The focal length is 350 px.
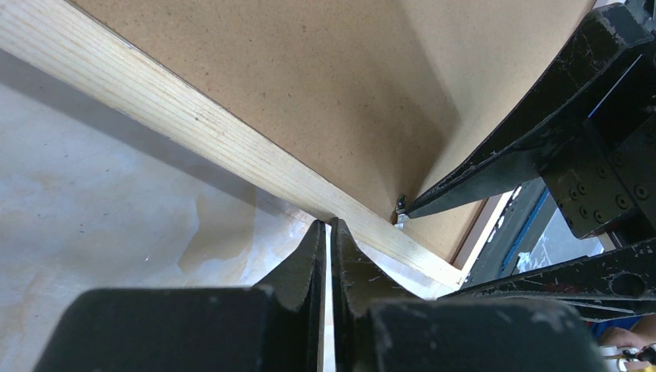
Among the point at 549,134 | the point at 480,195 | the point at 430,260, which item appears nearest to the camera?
the point at 549,134

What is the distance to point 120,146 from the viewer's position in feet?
0.347

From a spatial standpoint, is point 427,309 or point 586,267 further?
point 586,267

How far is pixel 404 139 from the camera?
181mm

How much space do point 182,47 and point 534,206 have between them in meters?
0.377

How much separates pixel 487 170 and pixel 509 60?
0.325ft

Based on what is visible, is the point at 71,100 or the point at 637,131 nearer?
the point at 71,100

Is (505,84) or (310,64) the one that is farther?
(505,84)

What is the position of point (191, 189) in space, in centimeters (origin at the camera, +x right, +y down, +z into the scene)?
(-4.9, 0.1, 12.5)

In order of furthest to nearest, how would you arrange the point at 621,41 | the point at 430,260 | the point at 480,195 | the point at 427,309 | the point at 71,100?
the point at 430,260 > the point at 480,195 > the point at 621,41 > the point at 71,100 > the point at 427,309

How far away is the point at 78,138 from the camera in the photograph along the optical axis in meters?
0.098

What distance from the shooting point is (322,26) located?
0.433 feet

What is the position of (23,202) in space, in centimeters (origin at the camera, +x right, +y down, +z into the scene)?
(-8.4, 0.5, 9.5)

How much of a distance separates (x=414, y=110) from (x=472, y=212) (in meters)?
0.118

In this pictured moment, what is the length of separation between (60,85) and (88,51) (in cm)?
1.4

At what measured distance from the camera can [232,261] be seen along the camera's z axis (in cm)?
14.6

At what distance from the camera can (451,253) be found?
25.7 cm

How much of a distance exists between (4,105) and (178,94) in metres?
0.041

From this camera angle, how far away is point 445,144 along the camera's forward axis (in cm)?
20.5

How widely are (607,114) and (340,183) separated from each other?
0.118 m

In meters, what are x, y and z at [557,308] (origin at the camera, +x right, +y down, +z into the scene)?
(0.021, 0.011, 0.032)

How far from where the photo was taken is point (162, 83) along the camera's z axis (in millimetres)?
99

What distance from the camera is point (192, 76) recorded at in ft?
0.358
